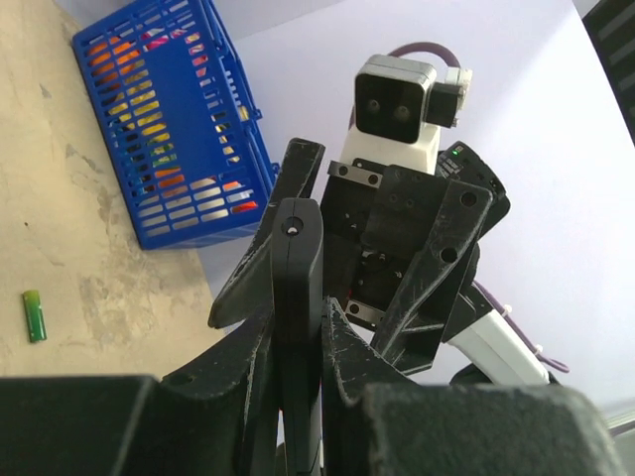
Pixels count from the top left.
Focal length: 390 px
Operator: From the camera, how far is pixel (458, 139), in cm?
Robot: 80.6 cm.
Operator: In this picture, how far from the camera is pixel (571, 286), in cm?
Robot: 77.5 cm.
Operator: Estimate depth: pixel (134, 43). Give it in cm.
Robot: 53.7 cm.
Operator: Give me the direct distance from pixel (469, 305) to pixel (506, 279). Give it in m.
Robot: 0.523 m.
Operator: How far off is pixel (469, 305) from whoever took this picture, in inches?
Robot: 12.8 in.
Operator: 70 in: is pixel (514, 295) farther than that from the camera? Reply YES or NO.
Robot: NO.
